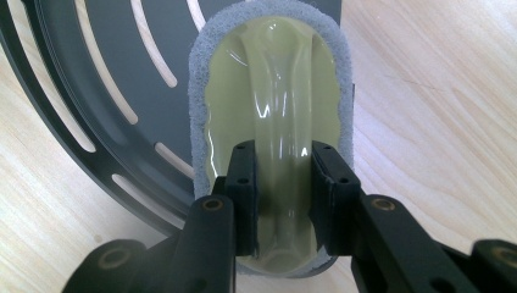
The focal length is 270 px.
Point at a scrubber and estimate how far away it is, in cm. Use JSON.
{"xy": [270, 83], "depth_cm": 9.3}
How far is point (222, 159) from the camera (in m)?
0.125
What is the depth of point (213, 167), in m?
0.128
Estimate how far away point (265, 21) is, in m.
0.096
